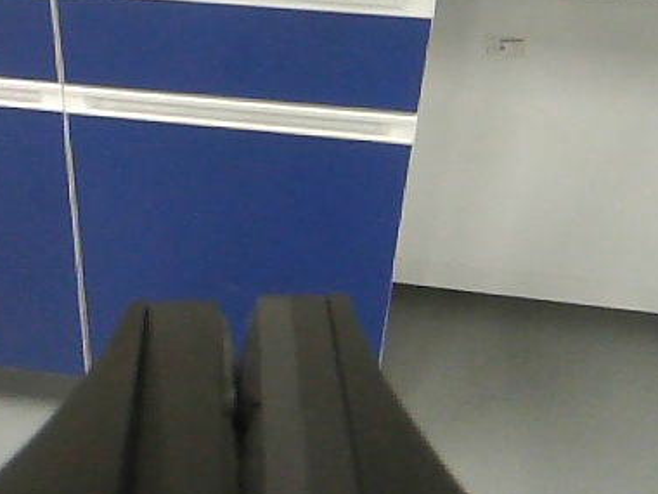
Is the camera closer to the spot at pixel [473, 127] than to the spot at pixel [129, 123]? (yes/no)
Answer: No.
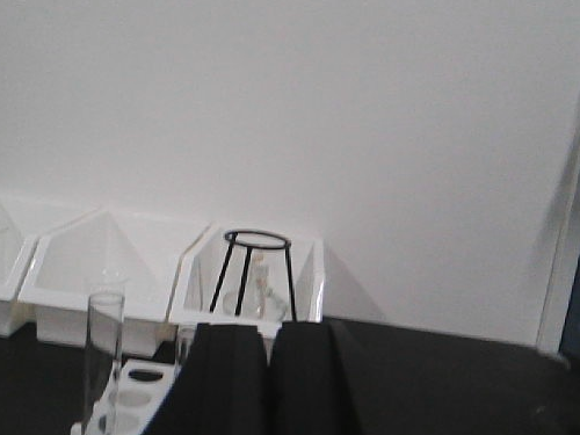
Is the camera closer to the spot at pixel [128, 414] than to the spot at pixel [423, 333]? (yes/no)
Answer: Yes.
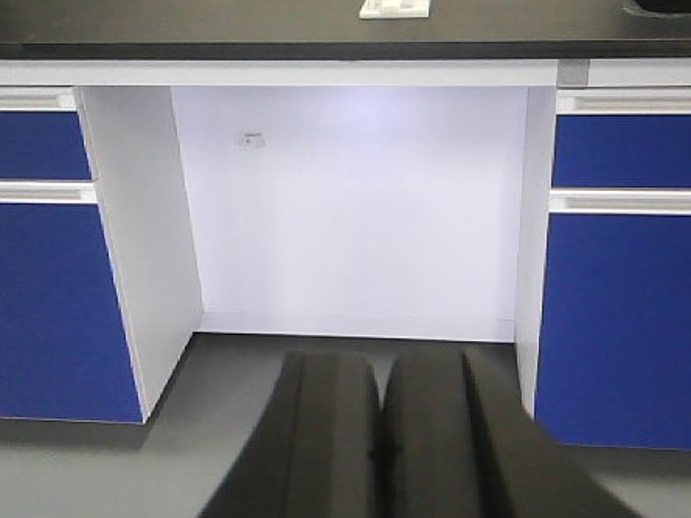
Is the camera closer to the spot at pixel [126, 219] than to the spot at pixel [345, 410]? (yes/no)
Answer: No.
